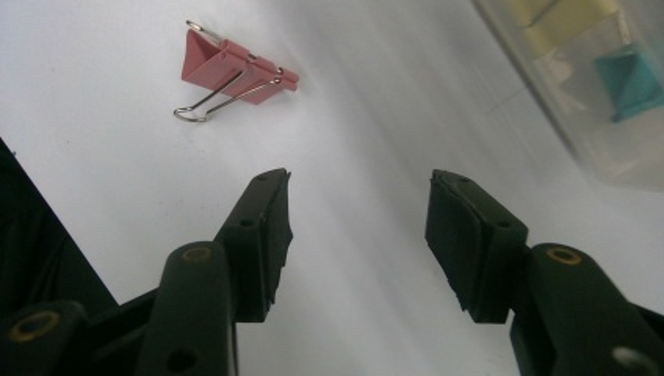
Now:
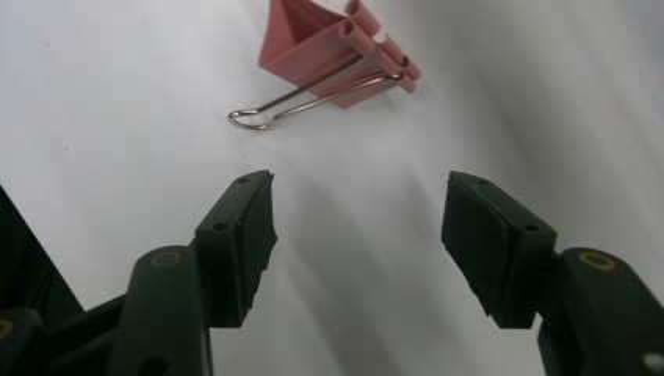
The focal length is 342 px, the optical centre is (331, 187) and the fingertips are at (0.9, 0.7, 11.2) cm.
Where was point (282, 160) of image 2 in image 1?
[222, 145]
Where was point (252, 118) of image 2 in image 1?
[191, 113]
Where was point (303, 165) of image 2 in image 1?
[237, 149]
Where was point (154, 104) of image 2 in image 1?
[124, 105]
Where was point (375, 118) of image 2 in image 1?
[278, 110]
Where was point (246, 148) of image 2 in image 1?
[193, 135]
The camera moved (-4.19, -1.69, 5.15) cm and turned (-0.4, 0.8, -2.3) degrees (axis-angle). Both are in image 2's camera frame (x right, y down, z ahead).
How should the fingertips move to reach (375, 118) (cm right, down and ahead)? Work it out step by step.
Same point in image 1: (278, 110)
Lens distortion: small
With the camera's turn undone = (278, 110) rotated by (0.4, -0.8, 2.3) degrees = (276, 105)
Shift in x = 276 − 375 = -99 px
Pixels from centre = 276 − 331 = -55 px
Depth = (focal length × move right − pixels from centre × move ahead) / shift = (342 × (-4.19) − (-55) × 5.15) / (-99) = (-1432.98 − (-283.25)) / (-99) = -1149.73 / (-99) = 11.6 cm
Right of the camera = (x − centre x) × depth / focal length = (375 − 331) × 11.6 / 342 = 1.5 cm
Down from the camera = (y − centre y) × depth / focal length = (118 − 187) × 11.6 / 342 = -2.3 cm
Offset = (right, down, depth) − fingertips = (1.5, -2.3, 11.6) − (0.9, 0.7, 11.2) = (0.6, -3.0, 0.4) cm
Between the fingers? no
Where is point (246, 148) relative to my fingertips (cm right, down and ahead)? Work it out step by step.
Same point in image 1: (193, 135)
Lens distortion: small
With the camera's turn undone = (193, 135) rotated by (0.4, -0.8, 2.3) degrees = (190, 127)
Shift in x = 190 − 246 = -56 px
Pixels from centre = 190 − 331 = -141 px
Depth = (focal length × move right − pixels from centre × move ahead) / shift = (342 × (-4.19) − (-141) × 5.15) / (-56) = (-1432.98 − (-726.15)) / (-56) = -706.83 / (-56) = 12.6 cm
Right of the camera = (x − centre x) × depth / focal length = (246 − 331) × 12.6 / 342 = -3.1 cm
Down from the camera = (y − centre y) × depth / focal length = (148 − 187) × 12.6 / 342 = -1.4 cm
Offset = (right, down, depth) − fingertips = (-3.1, -1.4, 12.6) − (0.9, 0.7, 11.2) = (-4.0, -2.1, 1.4) cm
Between the fingers? no
